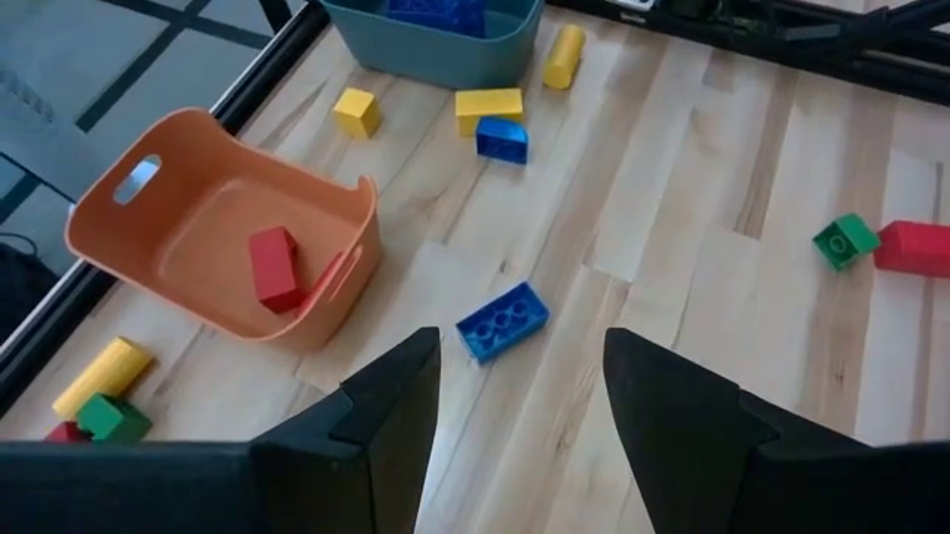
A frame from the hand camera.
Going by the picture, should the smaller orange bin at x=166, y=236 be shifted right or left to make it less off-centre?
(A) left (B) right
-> B
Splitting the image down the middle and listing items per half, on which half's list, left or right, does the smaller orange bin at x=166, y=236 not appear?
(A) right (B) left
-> A
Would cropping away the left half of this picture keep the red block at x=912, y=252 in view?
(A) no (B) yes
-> B
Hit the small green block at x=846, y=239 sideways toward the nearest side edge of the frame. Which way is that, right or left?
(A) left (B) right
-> B
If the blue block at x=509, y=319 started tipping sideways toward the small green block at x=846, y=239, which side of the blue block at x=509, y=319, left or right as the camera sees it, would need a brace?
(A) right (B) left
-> A
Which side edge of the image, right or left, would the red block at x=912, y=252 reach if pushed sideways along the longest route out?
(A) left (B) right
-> A
